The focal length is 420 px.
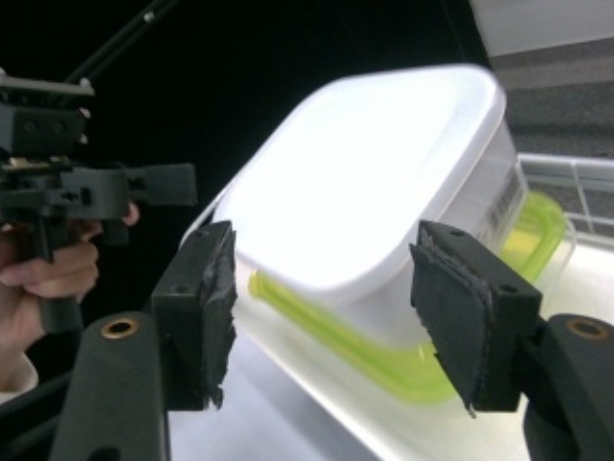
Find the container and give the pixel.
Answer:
(363, 173)

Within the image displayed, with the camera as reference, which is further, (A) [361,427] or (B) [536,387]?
(A) [361,427]

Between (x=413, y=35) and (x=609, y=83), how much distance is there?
0.677m

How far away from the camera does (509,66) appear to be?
5.693 feet

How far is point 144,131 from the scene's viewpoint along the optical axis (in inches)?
43.06

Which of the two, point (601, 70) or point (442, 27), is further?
point (601, 70)

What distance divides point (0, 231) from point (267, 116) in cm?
109.3

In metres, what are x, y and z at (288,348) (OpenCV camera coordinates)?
(-0.012, 0.078, 0.275)

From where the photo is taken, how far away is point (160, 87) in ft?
3.561

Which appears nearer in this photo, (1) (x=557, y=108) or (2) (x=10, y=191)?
(2) (x=10, y=191)

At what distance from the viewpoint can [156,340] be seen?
67mm

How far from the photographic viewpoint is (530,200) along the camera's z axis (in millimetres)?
197

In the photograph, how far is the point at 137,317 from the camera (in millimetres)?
71

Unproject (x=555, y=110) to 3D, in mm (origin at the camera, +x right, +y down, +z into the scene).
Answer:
(845, -409, 1448)

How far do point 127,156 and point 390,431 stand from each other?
3.483 ft

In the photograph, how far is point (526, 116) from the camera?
4.962 ft

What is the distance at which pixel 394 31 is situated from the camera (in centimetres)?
128.1

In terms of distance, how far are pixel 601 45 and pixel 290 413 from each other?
170.3 cm
